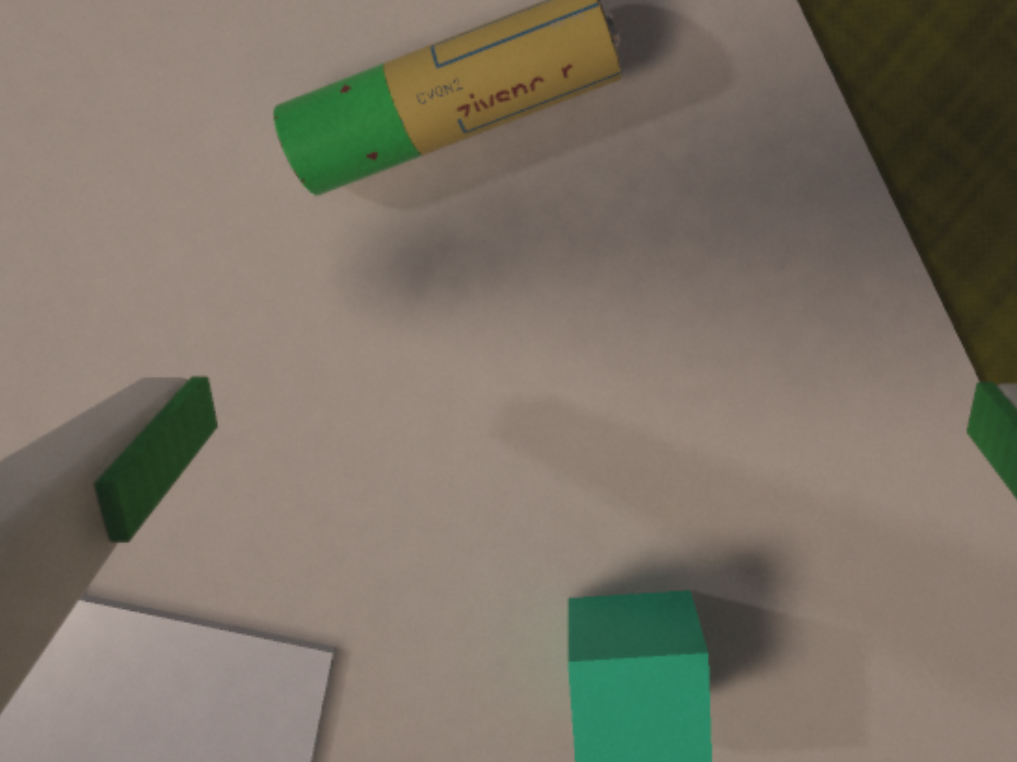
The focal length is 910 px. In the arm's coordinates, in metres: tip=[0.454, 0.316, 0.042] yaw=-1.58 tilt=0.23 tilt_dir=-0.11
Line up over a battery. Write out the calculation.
Battery: pixel (449, 90)
Going straight down, the gripper lands at: (587, 355)
Offset right in the image ≈ -0.020 m
Offset up in the image ≈ 0.041 m
Image right, in the arm's axes = (cos(yaw), sin(yaw)) = (cos(-1.58), sin(-1.58)) = (-0.009, -1.000)
Image up, in the arm's axes = (-sin(yaw), cos(yaw)) = (1.000, -0.009)
Move = offset right × image right + offset up × image up = -0.020 × (-0.009, -1.000) + 0.041 × (1.000, -0.009) = (0.041, 0.020) m
Target = tip + move = (0.454, 0.316) + (0.041, 0.020) = (0.495, 0.336) m
Length of the move = √(0.041² + 0.020²) = 0.046 m
Lined up already (within 0.02 m)? 0.046 ≥ 0.02, so no
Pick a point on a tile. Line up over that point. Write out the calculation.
Tile: pixel (157, 707)
Going straight down, the gripper lands at: (587, 355)
Offset right in the image ≈ -0.076 m
Offset up in the image ≈ -0.065 m
Image right, in the arm's axes = (cos(yaw), sin(yaw)) = (cos(-1.58), sin(-1.58)) = (-0.009, -1.000)
Image up, in the arm's axes = (-sin(yaw), cos(yaw)) = (1.000, -0.009)
Move = offset right × image right + offset up × image up = -0.076 × (-0.009, -1.000) + (-0.065) × (1.000, -0.009) = (-0.064, 0.077) m
Target = tip + move = (0.454, 0.316) + (-0.064, 0.077) = (0.390, 0.393) m
Length of the move = √((-0.064)² + 0.077²) = 0.100 m
Lined up already (within 0.02 m)? 0.100 ≥ 0.02, so no
